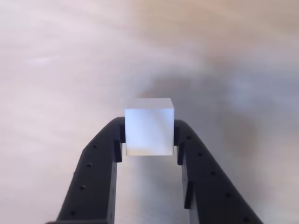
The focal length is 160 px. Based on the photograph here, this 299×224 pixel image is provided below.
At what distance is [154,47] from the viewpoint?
0.541 feet

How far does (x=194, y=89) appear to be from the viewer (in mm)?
166

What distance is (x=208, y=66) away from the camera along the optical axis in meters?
0.164

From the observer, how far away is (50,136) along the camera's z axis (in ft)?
0.545

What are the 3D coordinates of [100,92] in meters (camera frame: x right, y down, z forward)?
(-0.049, -0.022, 0.166)

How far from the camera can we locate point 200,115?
6.55 inches

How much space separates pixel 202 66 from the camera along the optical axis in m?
0.164

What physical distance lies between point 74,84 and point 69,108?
0.026 m

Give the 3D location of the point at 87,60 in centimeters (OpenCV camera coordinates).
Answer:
(-6.0, -5.3, 16.3)

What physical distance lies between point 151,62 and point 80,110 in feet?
0.286

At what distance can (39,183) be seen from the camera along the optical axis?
6.68 inches

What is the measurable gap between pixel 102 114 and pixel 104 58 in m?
0.057

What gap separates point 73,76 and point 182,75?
0.110 metres

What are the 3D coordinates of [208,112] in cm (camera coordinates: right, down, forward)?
(6.1, -0.2, 16.7)

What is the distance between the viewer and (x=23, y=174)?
0.168 metres

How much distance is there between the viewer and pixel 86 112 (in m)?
0.166

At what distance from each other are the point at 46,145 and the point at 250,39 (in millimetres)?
231
